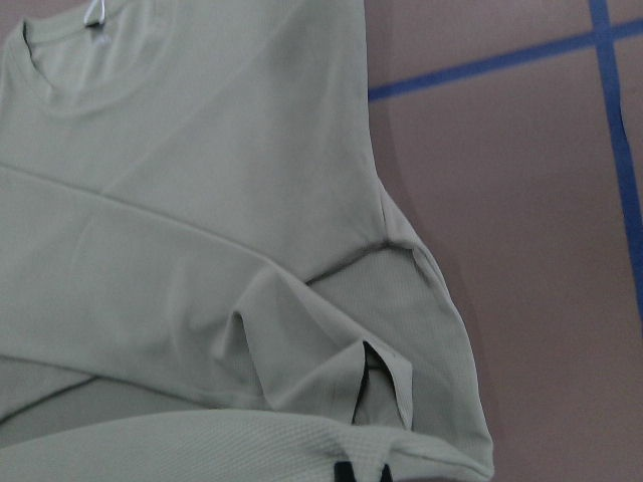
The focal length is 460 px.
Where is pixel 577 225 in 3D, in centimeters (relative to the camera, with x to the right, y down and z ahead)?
(16.5, -0.9, 30.0)

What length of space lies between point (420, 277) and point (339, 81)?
15.9 cm

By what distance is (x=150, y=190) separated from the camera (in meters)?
0.404

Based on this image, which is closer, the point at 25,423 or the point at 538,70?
the point at 538,70

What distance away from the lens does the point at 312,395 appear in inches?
13.87

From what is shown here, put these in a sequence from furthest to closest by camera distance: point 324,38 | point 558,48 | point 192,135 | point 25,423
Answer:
point 25,423 → point 192,135 → point 324,38 → point 558,48

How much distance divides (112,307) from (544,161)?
0.371 metres

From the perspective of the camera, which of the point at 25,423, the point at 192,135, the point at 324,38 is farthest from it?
the point at 25,423

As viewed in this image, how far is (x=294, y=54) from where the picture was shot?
1.186 ft

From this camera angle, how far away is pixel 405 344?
33.4 cm

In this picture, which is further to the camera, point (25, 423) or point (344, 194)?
point (25, 423)

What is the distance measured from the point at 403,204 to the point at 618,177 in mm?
137

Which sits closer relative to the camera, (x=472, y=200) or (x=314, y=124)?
(x=472, y=200)

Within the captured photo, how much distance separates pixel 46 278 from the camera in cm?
44.3

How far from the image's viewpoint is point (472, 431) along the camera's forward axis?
1.043ft

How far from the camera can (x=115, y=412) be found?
414 mm

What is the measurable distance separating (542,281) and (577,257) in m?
0.026

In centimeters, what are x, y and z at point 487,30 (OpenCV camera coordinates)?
(11.4, -14.4, 32.0)

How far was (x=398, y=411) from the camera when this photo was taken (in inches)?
13.17

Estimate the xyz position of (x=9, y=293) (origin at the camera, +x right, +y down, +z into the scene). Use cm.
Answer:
(-31.0, 5.4, 45.8)

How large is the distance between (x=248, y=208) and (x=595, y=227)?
9.70 inches

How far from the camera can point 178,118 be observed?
1.301ft

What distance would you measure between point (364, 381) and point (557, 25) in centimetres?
27.8
